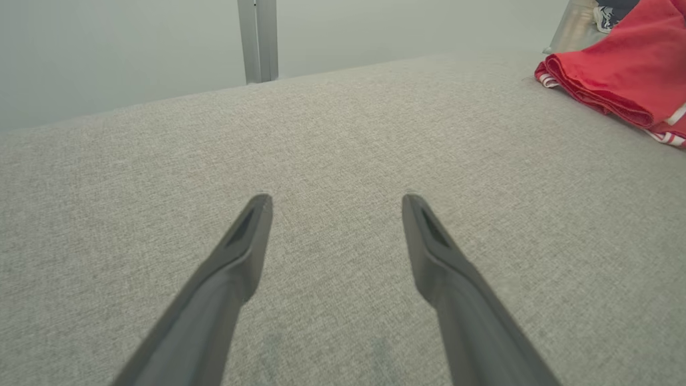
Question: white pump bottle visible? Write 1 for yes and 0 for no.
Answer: 0

